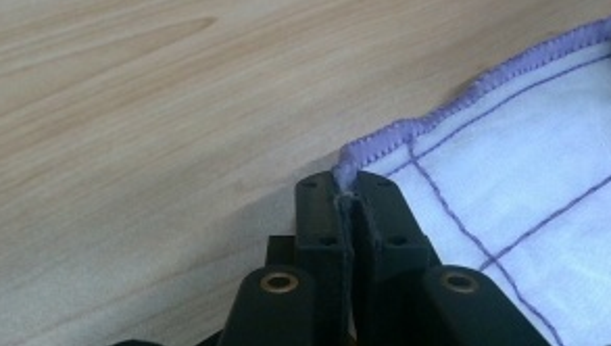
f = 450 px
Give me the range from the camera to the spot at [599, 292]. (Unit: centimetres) 9.7
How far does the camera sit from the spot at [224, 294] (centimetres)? 10.4
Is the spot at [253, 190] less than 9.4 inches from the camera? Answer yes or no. yes
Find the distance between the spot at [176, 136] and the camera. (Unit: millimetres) 123
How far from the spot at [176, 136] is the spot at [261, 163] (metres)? 0.024
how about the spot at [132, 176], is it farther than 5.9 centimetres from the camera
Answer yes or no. yes
